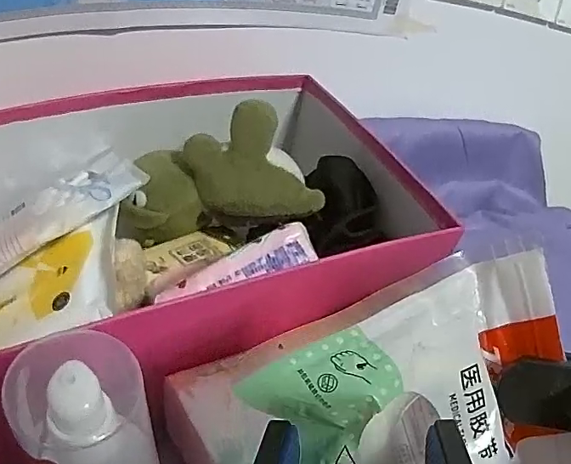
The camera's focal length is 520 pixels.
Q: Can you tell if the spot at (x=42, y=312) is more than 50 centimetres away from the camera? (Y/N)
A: N
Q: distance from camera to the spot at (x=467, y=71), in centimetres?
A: 46.5 centimetres
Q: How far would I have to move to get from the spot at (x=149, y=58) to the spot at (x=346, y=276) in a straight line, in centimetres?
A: 22.2 centimetres
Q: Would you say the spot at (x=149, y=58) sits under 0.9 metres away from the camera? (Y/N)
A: Y
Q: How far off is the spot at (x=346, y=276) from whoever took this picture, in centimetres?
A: 22.9 centimetres
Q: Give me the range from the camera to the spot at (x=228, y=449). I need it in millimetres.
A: 179 millimetres
